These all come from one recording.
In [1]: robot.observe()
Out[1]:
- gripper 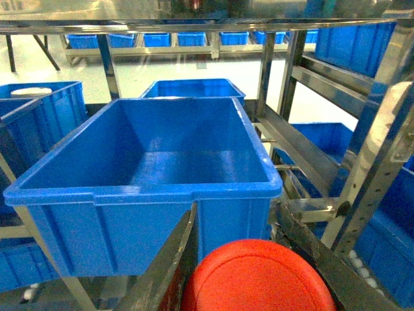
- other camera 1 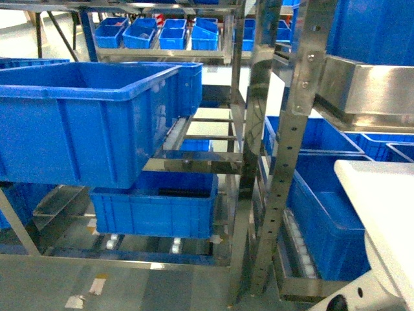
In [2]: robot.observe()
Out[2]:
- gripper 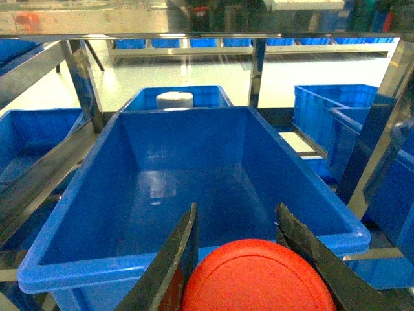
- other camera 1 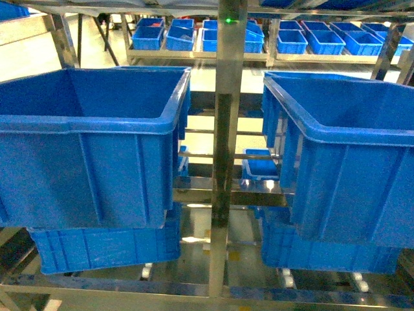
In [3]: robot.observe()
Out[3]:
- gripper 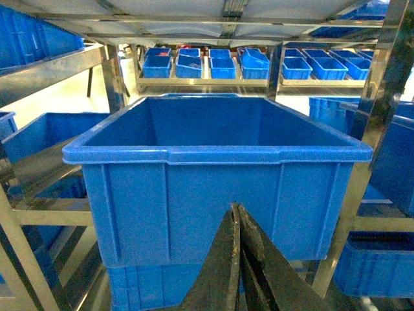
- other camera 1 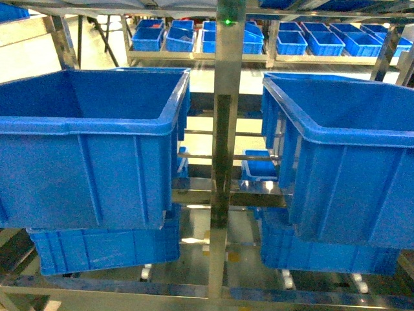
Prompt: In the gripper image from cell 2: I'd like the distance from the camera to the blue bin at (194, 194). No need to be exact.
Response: About 25 inches.

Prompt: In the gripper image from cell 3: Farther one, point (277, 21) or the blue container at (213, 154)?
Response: Point (277, 21).

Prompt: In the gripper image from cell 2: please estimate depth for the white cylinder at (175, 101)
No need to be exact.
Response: About 38 inches.

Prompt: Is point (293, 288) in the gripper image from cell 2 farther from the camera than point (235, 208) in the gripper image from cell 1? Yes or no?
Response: No.

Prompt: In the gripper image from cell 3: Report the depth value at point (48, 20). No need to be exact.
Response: About 23 inches.

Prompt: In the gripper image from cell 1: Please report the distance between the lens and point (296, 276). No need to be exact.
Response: About 3 inches.

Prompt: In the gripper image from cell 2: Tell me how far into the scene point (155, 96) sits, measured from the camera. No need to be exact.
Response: About 41 inches.

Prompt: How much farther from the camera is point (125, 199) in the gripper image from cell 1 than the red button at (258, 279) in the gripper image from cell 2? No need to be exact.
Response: 10 inches.

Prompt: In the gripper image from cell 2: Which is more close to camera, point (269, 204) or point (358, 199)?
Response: Point (358, 199).

